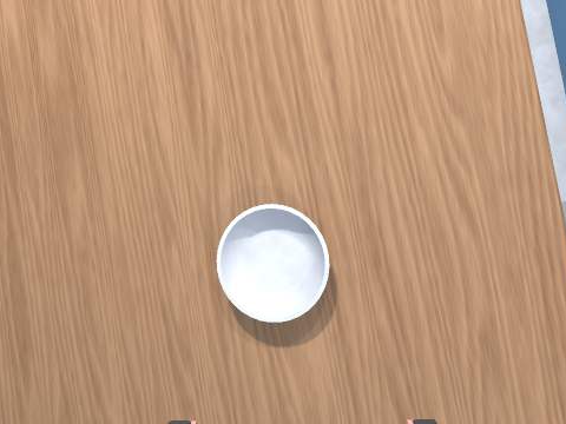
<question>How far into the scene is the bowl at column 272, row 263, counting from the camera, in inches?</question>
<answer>12.6in</answer>
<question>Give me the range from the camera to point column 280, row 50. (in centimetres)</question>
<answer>32.3cm</answer>
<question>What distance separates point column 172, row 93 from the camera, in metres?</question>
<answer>0.348m</answer>
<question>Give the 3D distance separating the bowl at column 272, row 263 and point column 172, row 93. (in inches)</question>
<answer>6.1in</answer>
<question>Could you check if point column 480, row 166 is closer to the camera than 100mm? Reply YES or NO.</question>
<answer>NO</answer>
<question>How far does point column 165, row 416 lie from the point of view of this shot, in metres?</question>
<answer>0.347m</answer>
